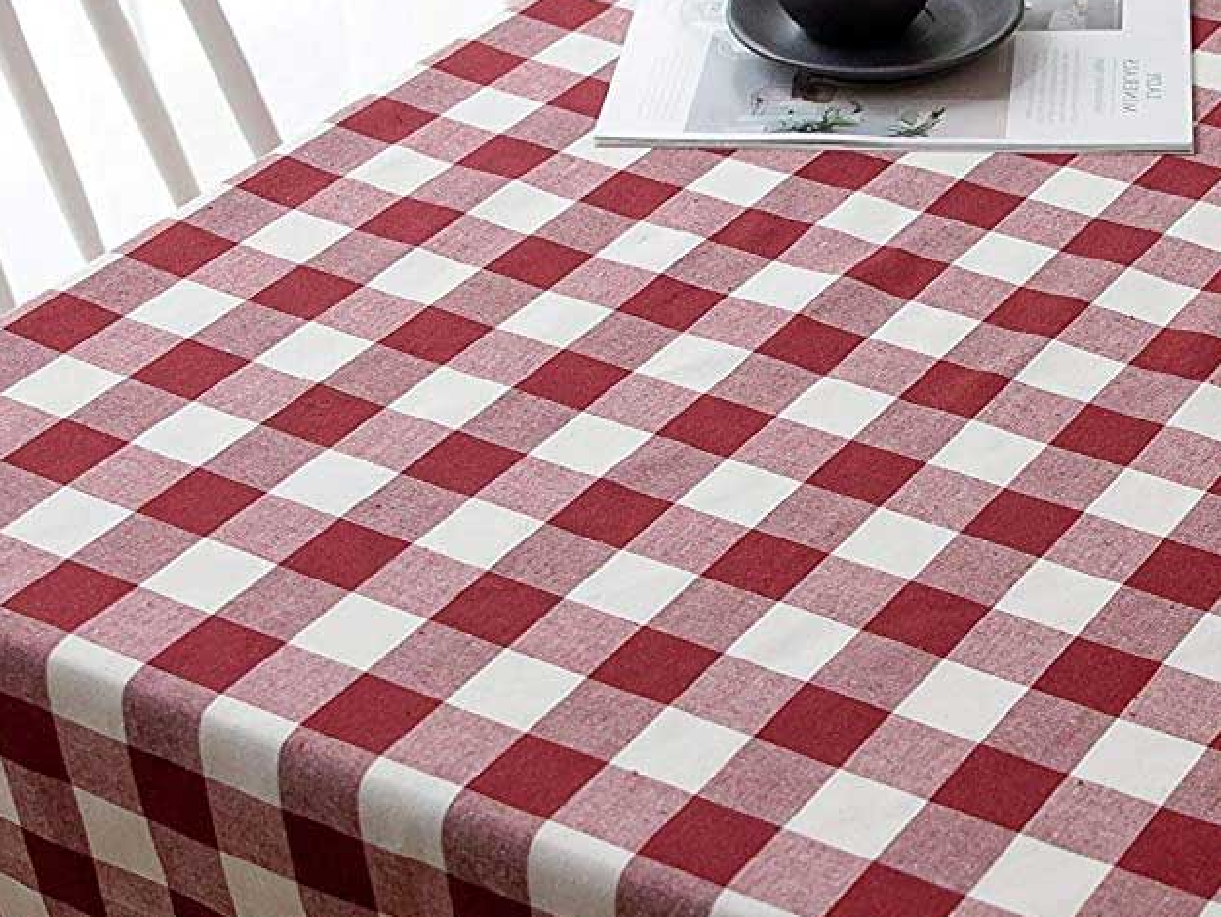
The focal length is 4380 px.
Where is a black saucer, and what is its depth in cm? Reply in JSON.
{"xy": [905, 53], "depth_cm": 206.8}
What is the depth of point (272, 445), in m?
1.82
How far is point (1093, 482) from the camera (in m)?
1.80
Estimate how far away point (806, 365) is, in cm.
186.7
